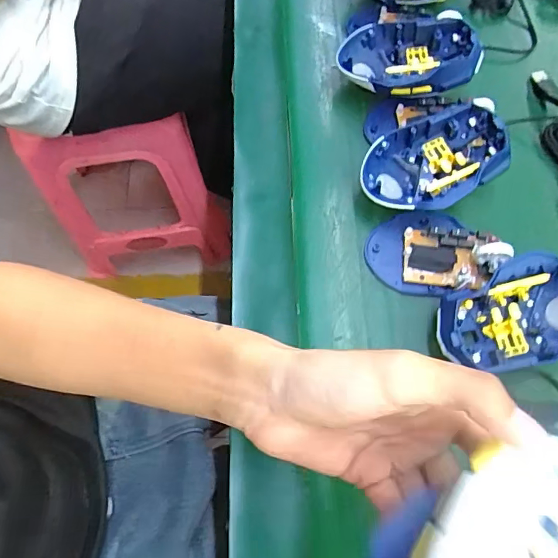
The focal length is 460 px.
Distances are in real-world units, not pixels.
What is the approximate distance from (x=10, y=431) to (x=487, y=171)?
0.414 metres

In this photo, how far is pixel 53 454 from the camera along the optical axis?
34.4cm

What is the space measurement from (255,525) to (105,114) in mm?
611

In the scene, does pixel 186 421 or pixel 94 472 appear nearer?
pixel 94 472

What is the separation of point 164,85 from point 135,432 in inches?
18.87

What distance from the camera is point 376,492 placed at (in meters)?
0.242

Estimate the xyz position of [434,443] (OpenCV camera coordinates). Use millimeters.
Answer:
(76, 81, 225)

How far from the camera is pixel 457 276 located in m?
0.352

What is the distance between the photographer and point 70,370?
10.83 inches

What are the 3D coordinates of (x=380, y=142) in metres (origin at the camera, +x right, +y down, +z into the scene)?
(0.081, -0.109, 0.368)

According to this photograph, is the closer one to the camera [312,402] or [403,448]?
[312,402]

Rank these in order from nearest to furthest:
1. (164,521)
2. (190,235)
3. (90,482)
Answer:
(90,482) → (164,521) → (190,235)

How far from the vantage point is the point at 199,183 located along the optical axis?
3.024 feet

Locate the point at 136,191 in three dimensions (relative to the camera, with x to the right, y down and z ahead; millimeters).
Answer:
(-370, -226, 1190)

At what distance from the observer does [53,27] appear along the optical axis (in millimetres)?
661

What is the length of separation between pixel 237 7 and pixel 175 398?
1.335ft

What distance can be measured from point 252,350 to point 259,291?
0.420 feet

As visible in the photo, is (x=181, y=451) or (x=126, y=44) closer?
(x=181, y=451)

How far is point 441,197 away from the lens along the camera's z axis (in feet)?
1.141

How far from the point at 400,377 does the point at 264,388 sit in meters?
0.066

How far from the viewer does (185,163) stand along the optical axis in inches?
33.99

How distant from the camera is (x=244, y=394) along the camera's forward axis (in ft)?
0.747

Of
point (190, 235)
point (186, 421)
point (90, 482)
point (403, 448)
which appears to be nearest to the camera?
point (403, 448)
